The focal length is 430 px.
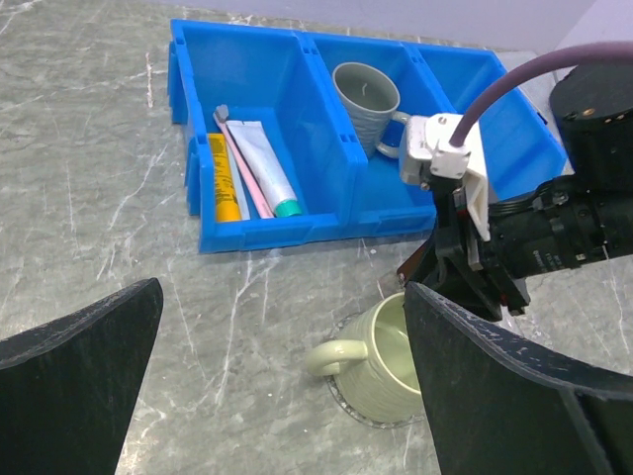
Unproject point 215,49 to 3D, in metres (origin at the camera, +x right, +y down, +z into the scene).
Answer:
(-0.115, -0.213, 0.479)

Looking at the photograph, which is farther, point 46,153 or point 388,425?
point 46,153

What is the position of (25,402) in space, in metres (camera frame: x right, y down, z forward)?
(-0.052, 0.030, 0.074)

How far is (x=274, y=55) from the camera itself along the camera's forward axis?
0.512 metres

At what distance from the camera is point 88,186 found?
437mm

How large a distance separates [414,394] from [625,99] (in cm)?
23.8

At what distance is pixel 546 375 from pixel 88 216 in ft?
1.448

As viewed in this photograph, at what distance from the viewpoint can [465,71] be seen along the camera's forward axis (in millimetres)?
638

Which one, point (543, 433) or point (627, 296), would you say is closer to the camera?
point (543, 433)

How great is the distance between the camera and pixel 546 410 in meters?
0.065

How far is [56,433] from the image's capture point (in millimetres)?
84

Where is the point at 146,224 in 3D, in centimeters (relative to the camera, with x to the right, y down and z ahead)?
(-17.7, -1.4, 43.6)

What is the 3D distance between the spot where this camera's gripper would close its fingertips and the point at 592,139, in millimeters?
188

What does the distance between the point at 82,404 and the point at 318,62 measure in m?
0.463

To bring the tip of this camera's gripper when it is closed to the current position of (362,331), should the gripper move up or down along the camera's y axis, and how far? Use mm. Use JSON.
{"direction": "down", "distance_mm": 60}

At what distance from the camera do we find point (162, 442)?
339mm

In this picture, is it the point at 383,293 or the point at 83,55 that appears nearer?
the point at 383,293

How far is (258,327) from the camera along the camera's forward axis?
1.368 ft

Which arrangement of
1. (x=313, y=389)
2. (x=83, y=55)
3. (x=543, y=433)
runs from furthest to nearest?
(x=83, y=55) > (x=313, y=389) > (x=543, y=433)

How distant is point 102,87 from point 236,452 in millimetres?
444

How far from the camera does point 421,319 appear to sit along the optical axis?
0.129 meters

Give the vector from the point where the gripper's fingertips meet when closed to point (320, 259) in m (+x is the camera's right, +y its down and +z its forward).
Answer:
(0.017, 0.007, 0.334)

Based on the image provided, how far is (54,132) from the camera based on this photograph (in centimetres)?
45.8

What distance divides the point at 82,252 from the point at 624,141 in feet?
1.393

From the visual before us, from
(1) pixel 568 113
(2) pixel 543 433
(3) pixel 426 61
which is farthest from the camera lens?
(3) pixel 426 61

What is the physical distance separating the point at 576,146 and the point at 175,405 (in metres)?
0.346

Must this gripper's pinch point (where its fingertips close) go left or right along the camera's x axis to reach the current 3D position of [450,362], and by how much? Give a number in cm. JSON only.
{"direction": "right", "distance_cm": 4.5}
